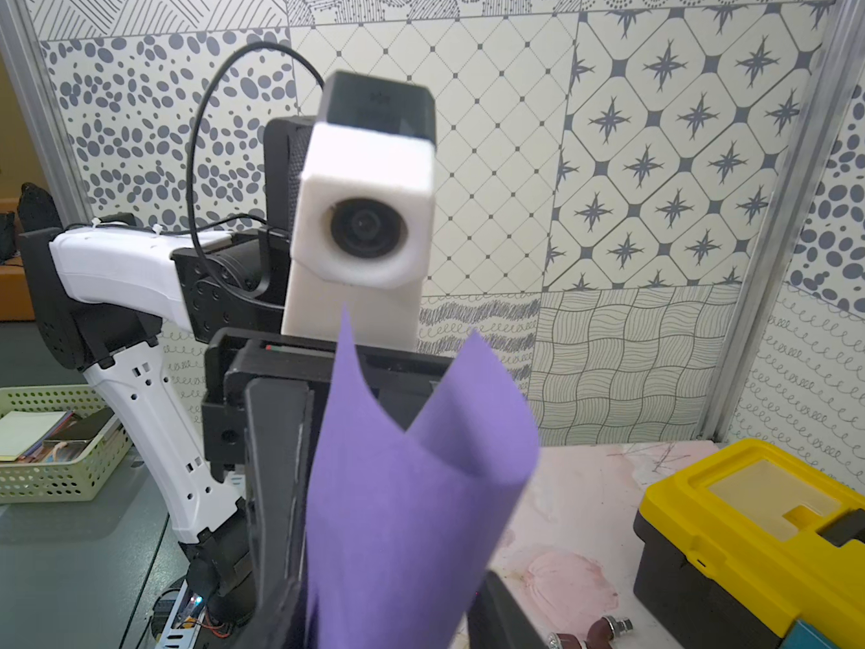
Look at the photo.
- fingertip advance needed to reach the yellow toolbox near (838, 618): 15.4 centimeters.
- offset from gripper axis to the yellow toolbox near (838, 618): 35.1 centimeters right, 23.6 centimeters down.
